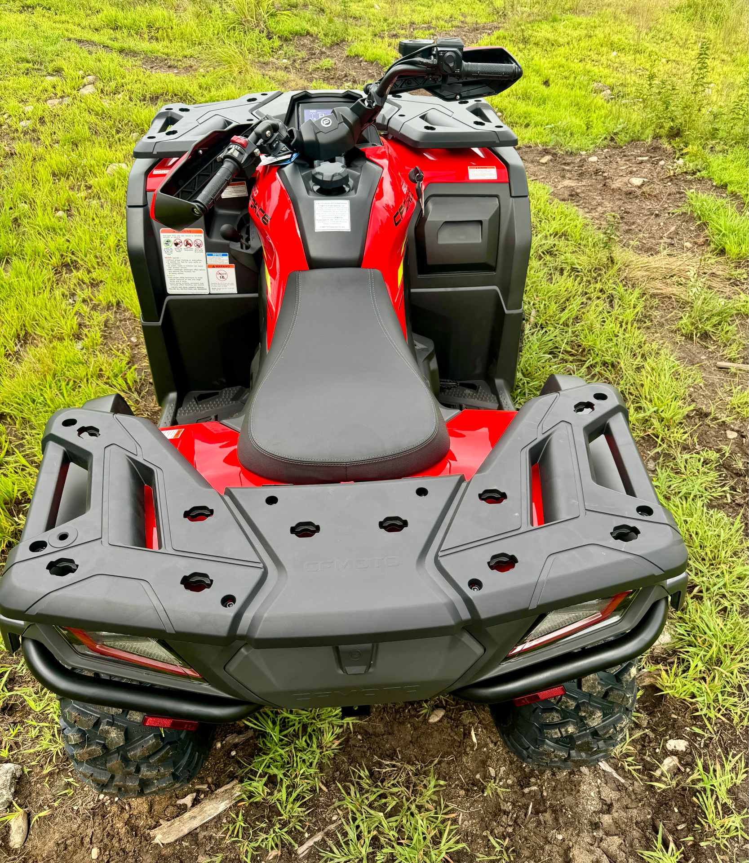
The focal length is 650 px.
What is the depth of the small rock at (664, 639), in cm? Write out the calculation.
Edge pixels: (670, 628), (653, 655)
Physical size ≈ 10.8 cm
Apparent size = √((670 - 653)² + (655 - 628)²) = 32 px
Depth = focal length × physical size / apparent size = 650 × 10.8 / 32 = 219.4 cm
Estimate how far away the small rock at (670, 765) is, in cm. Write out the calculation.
Edge pixels: (655, 773), (678, 761)
Physical size ≈ 8.0 cm
Apparent size = √((678 - 655)² + (773 - 761)²) = 26 px
Depth = focal length × physical size / apparent size = 650 × 8.0 / 26 = 200.0 cm
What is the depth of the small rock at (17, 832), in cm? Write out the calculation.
Edge pixels: (19, 814), (18, 848)
Physical size ≈ 9.5 cm
Apparent size = √((19 - 18)² + (848 - 814)²) = 34 px
Depth = focal length × physical size / apparent size = 650 × 9.5 / 34 = 181.6 cm
